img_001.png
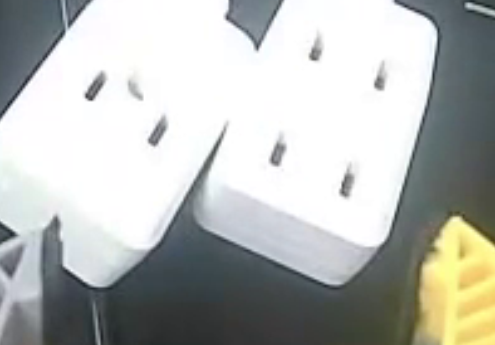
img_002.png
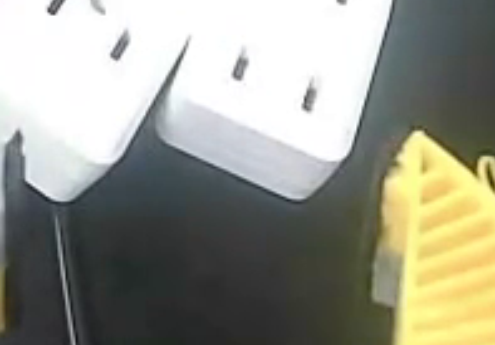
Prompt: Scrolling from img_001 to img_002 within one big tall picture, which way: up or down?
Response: down

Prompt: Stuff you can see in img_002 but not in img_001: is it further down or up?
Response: down

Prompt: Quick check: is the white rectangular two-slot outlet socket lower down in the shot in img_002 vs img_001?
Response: no

